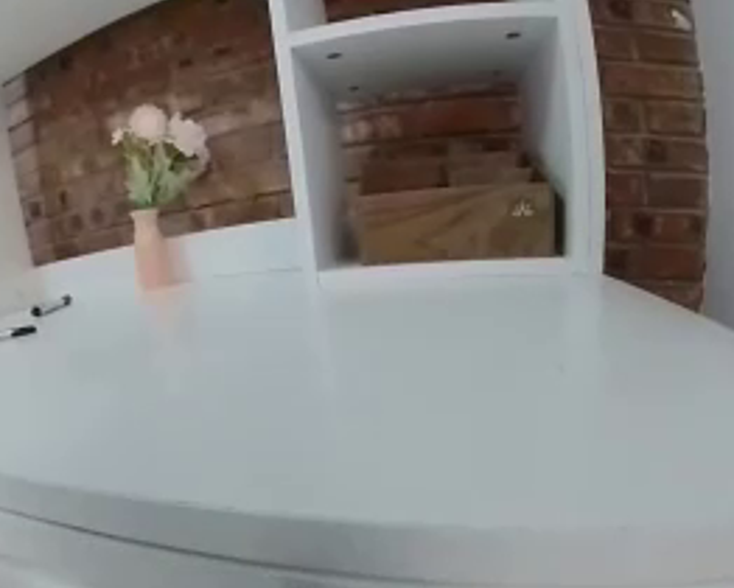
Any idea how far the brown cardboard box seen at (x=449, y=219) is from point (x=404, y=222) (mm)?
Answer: 44
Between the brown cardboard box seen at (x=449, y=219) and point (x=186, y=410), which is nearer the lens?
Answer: point (x=186, y=410)
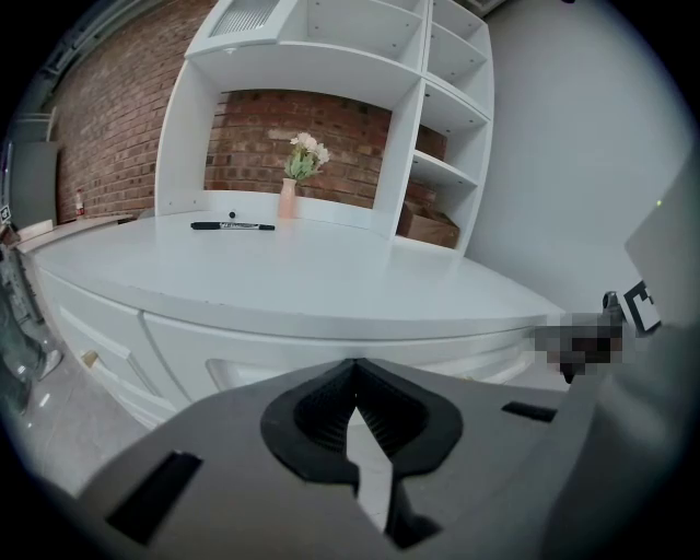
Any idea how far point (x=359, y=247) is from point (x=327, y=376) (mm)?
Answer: 203
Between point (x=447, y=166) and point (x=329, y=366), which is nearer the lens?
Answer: point (x=329, y=366)
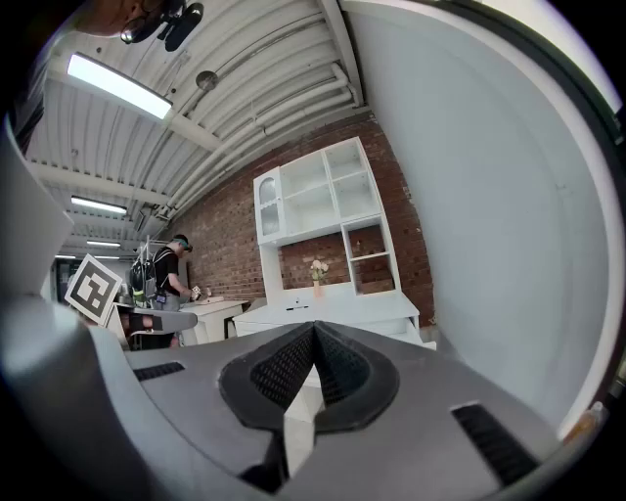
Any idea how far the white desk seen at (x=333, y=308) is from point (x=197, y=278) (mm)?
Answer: 2535
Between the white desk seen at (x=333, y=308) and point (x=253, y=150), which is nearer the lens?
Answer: white desk seen at (x=333, y=308)
